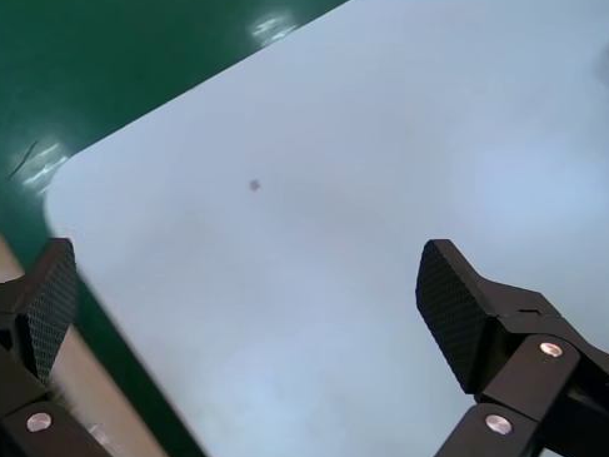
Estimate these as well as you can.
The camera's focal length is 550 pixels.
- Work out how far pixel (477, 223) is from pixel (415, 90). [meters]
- Approximately 0.128 m.
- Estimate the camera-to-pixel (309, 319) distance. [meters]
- Approximately 0.429 m.
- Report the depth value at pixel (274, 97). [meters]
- Approximately 0.473 m.
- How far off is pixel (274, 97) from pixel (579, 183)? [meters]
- Approximately 0.285 m.
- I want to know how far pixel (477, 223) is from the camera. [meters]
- Approximately 0.492 m.
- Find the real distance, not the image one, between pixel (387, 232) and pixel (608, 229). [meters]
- Approximately 0.208 m.
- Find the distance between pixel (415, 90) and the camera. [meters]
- Approximately 0.506 m.
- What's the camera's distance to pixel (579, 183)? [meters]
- Approximately 0.531 m.
